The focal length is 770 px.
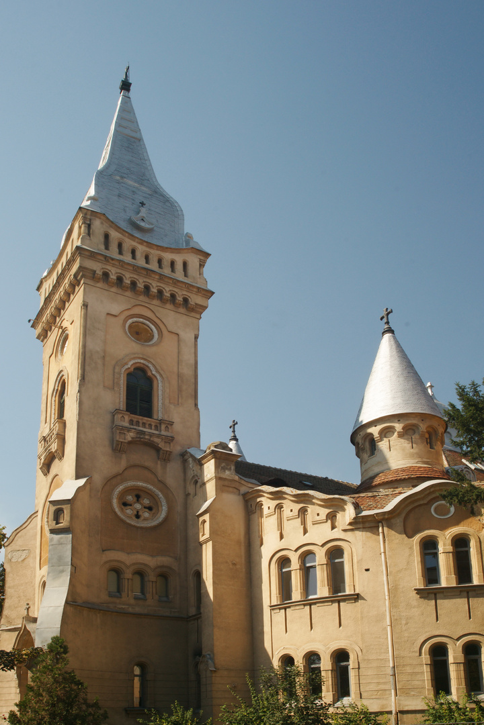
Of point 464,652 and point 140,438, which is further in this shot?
point 140,438

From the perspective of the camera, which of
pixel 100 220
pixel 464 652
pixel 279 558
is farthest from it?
pixel 100 220

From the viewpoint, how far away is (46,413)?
3959cm

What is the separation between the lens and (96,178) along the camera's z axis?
42.8m

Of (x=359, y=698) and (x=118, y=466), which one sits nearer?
(x=359, y=698)

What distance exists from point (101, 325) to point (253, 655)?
16697mm

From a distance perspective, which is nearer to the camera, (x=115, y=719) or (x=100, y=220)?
(x=115, y=719)

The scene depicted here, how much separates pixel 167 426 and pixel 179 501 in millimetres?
3601

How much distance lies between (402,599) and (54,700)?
40.5ft

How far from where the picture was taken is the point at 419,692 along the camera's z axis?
1030 inches

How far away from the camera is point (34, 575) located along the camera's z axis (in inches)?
1414

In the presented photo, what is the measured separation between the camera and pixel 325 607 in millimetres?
28906

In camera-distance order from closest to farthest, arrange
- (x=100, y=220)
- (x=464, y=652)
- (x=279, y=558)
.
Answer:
(x=464, y=652) < (x=279, y=558) < (x=100, y=220)

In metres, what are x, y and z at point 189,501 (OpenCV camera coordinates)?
(-2.45, 6.43, 35.53)

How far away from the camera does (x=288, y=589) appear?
30734 millimetres

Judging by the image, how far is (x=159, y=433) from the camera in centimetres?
3609

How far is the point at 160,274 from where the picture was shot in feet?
132

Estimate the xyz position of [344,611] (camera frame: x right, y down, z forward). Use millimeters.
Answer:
(3798, 9252, 28406)

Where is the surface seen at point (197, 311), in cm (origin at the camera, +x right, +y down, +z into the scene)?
(-237, -274, 4134)

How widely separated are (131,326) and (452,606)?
20.3 metres

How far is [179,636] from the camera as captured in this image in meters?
32.5

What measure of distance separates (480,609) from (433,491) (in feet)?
14.6

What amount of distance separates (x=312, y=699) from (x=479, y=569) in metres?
7.54
